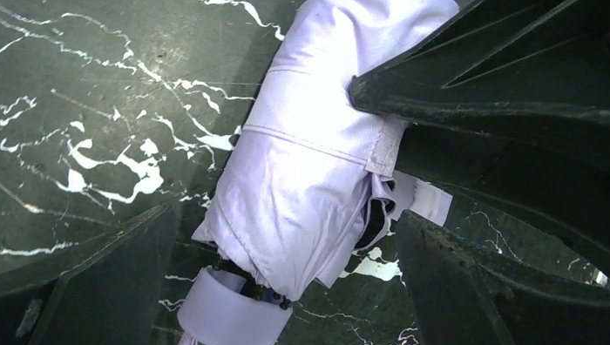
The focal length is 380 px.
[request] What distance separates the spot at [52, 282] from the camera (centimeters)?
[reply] 7.4
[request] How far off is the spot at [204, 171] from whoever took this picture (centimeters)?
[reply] 17.9
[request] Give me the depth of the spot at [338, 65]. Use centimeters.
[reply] 14.8
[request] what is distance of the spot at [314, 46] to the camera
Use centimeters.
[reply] 14.9
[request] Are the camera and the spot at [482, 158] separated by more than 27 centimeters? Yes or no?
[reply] No.
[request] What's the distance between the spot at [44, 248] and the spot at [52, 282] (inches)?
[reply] 4.0
